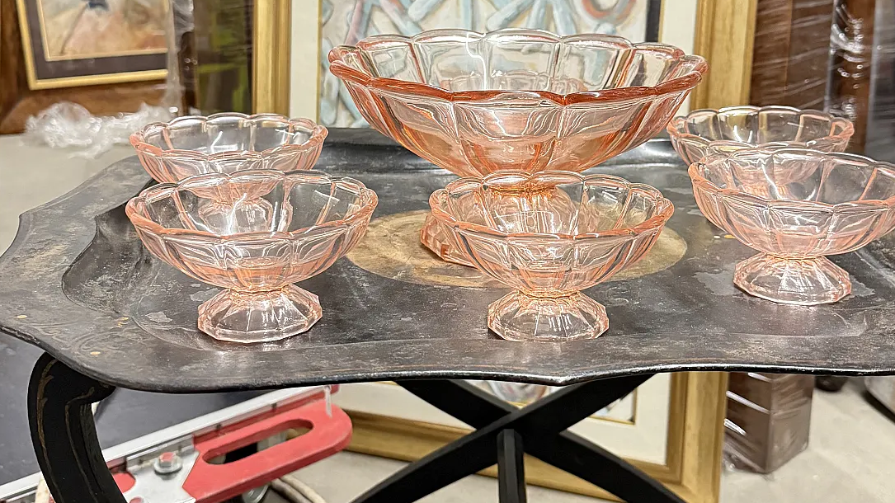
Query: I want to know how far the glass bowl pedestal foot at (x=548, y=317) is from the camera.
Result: 70.7 cm
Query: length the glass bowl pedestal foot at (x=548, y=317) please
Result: 6.1 cm
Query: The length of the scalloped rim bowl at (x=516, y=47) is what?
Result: 24.3 cm
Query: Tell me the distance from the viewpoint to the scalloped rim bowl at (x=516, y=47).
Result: 93.8 cm
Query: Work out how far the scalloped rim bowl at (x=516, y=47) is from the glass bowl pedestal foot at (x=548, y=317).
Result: 28.2 cm
